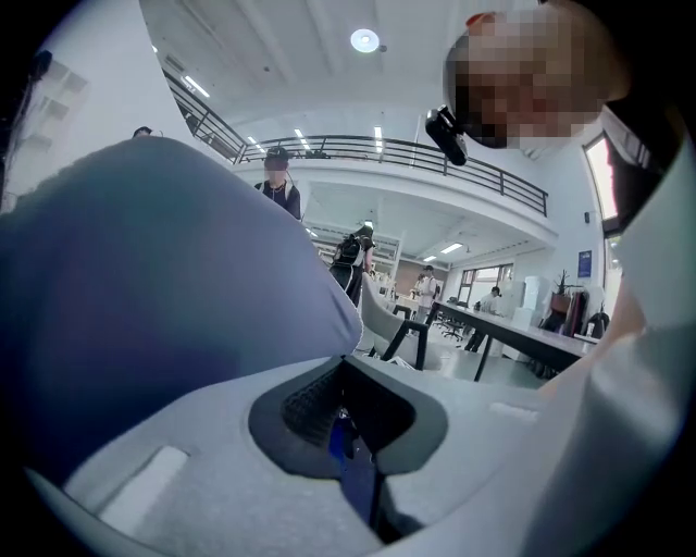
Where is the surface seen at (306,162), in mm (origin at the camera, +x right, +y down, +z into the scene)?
(-812, -2318, 2943)

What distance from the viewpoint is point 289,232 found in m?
0.23

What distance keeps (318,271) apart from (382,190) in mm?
2989

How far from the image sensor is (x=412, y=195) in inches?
100.86

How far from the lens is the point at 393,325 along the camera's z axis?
69.3 centimetres

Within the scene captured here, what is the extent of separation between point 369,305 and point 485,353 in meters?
1.10

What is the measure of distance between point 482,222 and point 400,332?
3.29m

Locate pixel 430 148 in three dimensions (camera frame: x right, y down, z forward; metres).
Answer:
(1.713, -2.581, 2.631)

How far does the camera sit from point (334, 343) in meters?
0.30

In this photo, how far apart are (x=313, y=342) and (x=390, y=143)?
4017mm

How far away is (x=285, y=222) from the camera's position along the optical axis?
0.22m

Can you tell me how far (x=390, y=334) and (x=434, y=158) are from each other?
3708mm

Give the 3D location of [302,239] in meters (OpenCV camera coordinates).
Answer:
(-0.069, -0.057, 0.257)

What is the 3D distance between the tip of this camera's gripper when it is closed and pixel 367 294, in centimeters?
71.6

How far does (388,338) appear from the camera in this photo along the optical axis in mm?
697

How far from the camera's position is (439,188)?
96.17 inches

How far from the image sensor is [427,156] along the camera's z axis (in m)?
2.70

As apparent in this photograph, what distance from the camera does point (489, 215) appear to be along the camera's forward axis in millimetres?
2255

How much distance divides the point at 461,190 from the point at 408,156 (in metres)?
1.35
